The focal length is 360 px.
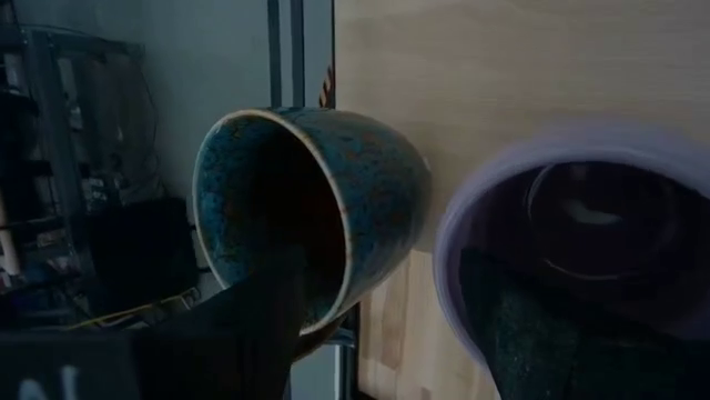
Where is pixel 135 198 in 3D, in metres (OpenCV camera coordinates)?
(-1.470, -0.036, 2.366)

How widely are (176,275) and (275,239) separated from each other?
7.509 ft

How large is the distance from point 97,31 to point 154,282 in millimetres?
1575

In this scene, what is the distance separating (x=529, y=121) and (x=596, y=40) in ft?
0.137

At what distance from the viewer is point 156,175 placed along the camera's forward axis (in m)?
2.149

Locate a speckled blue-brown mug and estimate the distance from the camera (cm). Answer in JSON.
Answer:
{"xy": [311, 211], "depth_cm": 20.9}

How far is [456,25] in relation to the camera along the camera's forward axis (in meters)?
0.185

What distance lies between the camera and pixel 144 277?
2.034 metres

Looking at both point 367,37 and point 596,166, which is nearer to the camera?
point 596,166

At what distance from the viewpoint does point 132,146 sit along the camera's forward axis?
223.0 cm

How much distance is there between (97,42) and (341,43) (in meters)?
2.706

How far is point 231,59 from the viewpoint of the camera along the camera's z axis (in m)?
1.558

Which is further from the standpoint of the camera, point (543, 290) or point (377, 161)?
point (377, 161)

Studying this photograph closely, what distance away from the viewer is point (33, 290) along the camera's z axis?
7.745ft

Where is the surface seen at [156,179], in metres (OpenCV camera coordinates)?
(-1.214, -0.147, 2.163)

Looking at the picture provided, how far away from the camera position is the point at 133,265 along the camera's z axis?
201.4cm

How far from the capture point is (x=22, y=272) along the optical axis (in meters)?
2.313

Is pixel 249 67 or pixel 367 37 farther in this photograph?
pixel 249 67
